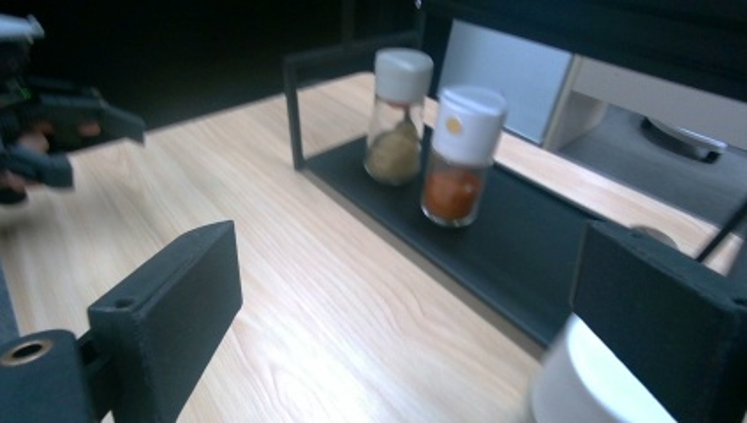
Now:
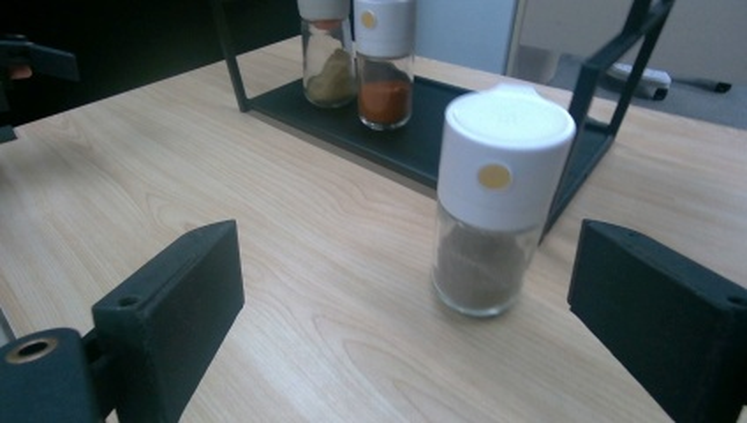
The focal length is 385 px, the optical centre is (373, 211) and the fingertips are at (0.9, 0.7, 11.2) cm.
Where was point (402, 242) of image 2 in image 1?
[463, 386]
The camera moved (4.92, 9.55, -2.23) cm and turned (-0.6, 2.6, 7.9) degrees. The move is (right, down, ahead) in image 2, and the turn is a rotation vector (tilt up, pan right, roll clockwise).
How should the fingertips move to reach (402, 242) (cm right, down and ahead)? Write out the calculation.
Same point in image 1: (463, 386)
Lens distortion: small
With the camera's turn undone = (463, 386) rotated by (0.6, -2.6, -7.9) degrees = (467, 367)
Disparity in y = 367 - 242 = 125 px
Pixels from centre = 367 - 211 = 156 px
Depth = (focal length * move down - pixels from centre * move ahead) / disparity = (385 * 9.55 - 156 * (-2.23)) / 125 = (3676.75 - (-347.88)) / 125 = 4024.63 / 125 = 32.2 cm
Right of the camera = (x - centre x) * depth / focal length = (402 - 373) * 32.2 / 385 = 2.4 cm
Down from the camera = (y - centre y) * depth / focal length = (242 - 211) * 32.2 / 385 = 2.6 cm
Offset = (right, down, depth) - fingertips = (2.4, 2.6, 32.2) - (0.9, 0.7, 11.2) = (1.5, 1.9, 21.0) cm
Between the fingers? no
